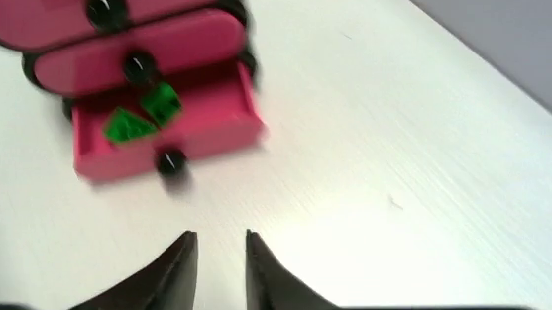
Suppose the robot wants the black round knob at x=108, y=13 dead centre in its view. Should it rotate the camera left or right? left
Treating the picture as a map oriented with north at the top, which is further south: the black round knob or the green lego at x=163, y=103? the green lego
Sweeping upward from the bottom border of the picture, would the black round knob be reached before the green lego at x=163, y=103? no
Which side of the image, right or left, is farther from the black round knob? right
